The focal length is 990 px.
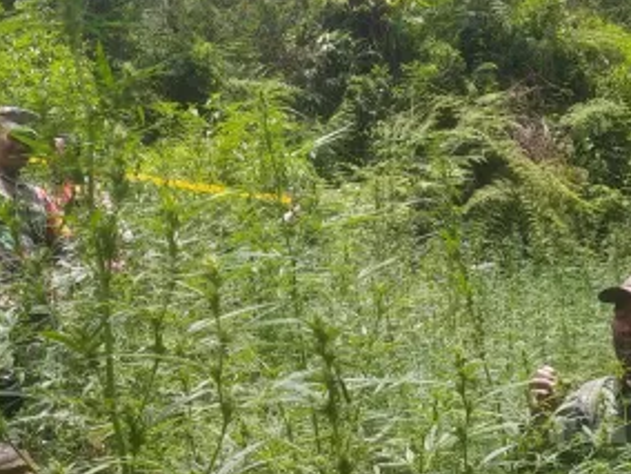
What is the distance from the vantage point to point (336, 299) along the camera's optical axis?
2.81 meters

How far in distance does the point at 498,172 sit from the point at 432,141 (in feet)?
21.7

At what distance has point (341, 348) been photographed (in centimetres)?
210

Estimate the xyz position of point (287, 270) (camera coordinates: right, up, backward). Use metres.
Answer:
(-0.06, -0.07, -2.16)

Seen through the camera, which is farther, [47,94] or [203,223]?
[203,223]

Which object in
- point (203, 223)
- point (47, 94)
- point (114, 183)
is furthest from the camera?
point (203, 223)

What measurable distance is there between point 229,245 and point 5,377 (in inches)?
20.3

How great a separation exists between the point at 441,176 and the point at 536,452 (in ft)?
4.11

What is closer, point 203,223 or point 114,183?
point 114,183

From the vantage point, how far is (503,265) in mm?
9290

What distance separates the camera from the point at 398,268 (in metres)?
3.56

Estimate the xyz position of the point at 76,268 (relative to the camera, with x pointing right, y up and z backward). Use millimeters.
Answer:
(-439, -57, -1792)

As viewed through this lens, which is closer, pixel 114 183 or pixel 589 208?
pixel 114 183

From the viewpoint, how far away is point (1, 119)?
2073mm

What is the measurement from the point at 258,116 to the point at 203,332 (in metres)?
1.50

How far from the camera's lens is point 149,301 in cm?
163

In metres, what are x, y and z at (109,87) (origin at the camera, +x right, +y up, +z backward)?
(-0.31, 0.22, -1.45)

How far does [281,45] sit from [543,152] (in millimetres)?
9635

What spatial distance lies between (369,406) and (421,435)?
2.71 ft

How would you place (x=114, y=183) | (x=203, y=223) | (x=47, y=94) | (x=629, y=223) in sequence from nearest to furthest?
(x=114, y=183), (x=47, y=94), (x=203, y=223), (x=629, y=223)

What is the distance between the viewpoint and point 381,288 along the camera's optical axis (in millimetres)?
2276

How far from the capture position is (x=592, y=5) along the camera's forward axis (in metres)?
24.9

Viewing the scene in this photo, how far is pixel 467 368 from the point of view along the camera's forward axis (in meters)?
1.58
